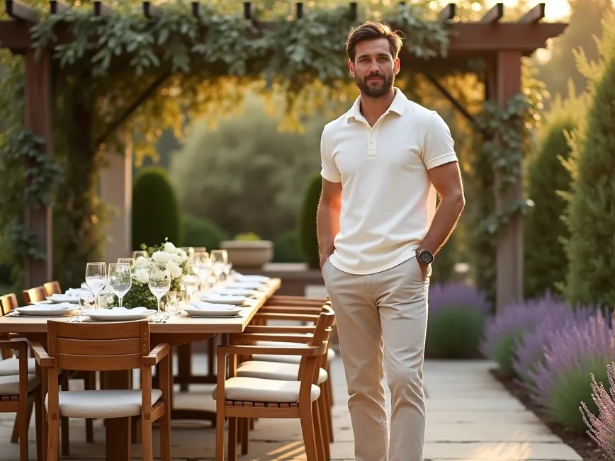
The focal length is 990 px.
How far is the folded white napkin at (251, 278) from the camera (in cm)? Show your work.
Endpoints: (233, 277), (269, 279)
True span: about 24.9 cm
Apparent span = sqrt((269 - 233)^2 + (279 - 277)^2) = 36 px
Depth = focal length * true span / apparent span = 990 * 24.9 / 36 = 684.8 cm
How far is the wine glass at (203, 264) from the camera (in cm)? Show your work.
Endpoints: (204, 248), (204, 284)
True span: about 22.5 cm
Apparent span = 284 - 248 = 36 px
Depth = focal length * true span / apparent span = 990 * 22.5 / 36 = 618.8 cm
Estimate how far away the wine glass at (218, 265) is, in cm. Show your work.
Endpoints: (218, 249), (219, 280)
True span: about 20.4 cm
Apparent span = sqrt((219 - 218)^2 + (280 - 249)^2) = 31 px
Depth = focal length * true span / apparent span = 990 * 20.4 / 31 = 651.5 cm
